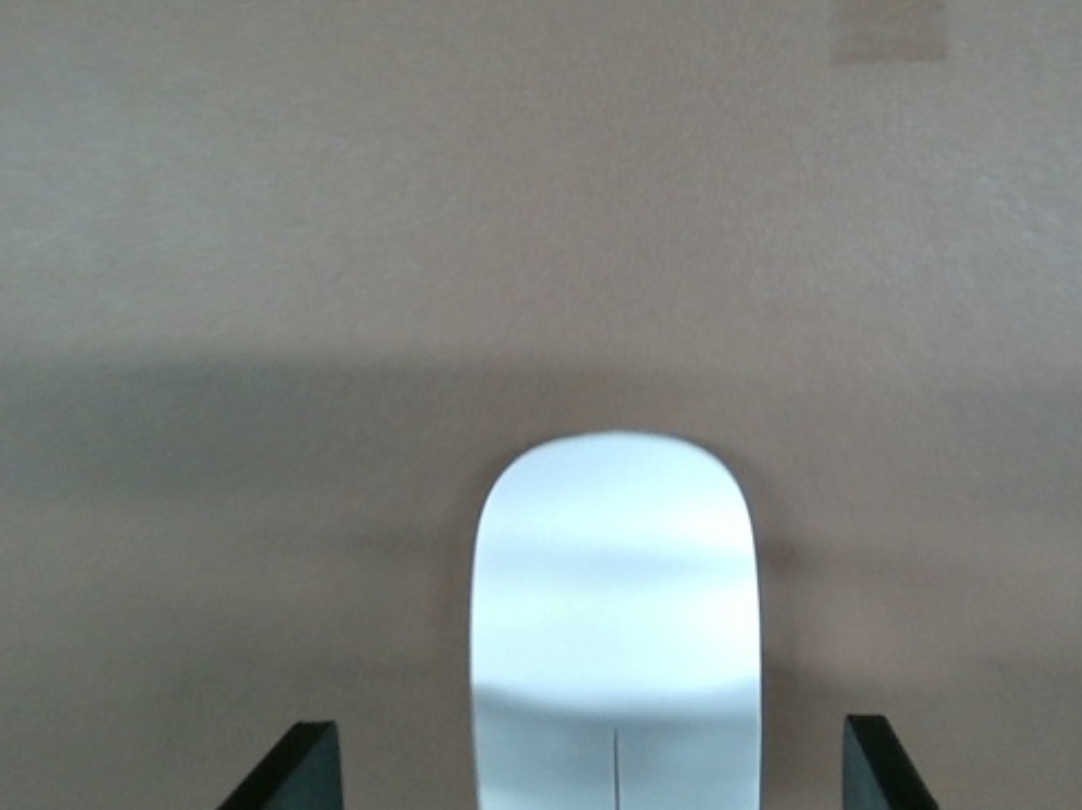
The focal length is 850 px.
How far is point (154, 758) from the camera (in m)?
0.187
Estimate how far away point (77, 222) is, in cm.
17.4
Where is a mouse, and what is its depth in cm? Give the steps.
Pixel: (615, 580)
Opposite edges: (470, 680), (760, 680)
Size in pixels = 760 - 470 = 290 px
Physical size ≈ 5.9 cm
Depth = focal length × physical size / size in pixels = 850 × 5.9 / 290 = 17.3 cm
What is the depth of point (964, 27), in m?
0.167
